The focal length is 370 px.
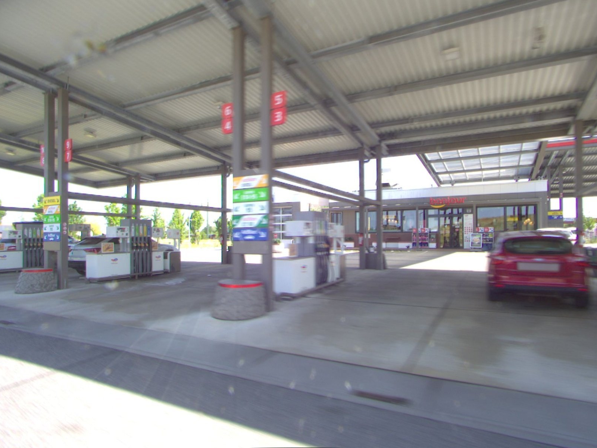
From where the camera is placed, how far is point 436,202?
998 inches

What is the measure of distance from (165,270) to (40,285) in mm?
4220

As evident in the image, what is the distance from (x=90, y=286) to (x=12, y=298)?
2.05 metres

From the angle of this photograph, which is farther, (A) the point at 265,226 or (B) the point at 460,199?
(B) the point at 460,199

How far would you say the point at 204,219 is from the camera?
52.2 metres

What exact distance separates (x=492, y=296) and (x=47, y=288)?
11.2 meters

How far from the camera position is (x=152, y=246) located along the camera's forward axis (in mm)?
13171

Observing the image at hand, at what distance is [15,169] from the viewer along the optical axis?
66.6ft

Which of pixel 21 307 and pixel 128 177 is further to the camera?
pixel 128 177

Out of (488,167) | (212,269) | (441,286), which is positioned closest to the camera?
(441,286)

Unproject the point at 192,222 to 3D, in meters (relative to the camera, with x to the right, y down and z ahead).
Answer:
(-16.45, -0.27, 56.53)

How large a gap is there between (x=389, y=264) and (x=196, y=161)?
10.9 metres

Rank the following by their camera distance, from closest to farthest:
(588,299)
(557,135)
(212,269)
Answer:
(588,299), (557,135), (212,269)

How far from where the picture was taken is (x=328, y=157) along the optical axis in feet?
55.0

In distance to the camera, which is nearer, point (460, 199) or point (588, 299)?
point (588, 299)

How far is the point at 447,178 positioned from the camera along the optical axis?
26845 millimetres

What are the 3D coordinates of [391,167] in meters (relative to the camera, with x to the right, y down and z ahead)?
(7.80, -4.53, 30.90)

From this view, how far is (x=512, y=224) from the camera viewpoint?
105 feet

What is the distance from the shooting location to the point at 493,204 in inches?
995

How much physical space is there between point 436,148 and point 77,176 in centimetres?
2160

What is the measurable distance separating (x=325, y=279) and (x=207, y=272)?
6247mm

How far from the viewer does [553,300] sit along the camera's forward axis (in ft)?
25.9

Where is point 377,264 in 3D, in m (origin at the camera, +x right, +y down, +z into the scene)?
(3.12, 1.54, 14.57)
